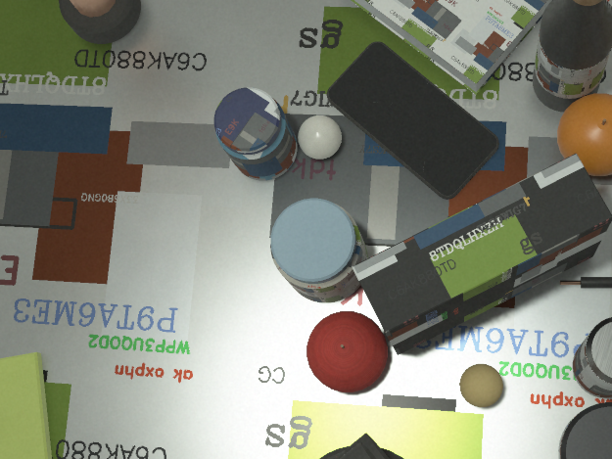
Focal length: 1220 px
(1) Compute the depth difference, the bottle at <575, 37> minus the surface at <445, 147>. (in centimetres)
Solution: -15.5 cm
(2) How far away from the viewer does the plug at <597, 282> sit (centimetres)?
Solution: 105.7 cm
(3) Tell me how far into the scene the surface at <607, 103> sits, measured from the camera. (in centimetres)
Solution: 103.5 cm
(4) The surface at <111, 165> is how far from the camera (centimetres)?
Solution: 114.9 cm
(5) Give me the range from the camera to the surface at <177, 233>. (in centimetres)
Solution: 112.6 cm
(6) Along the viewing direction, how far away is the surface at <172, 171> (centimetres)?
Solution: 113.9 cm
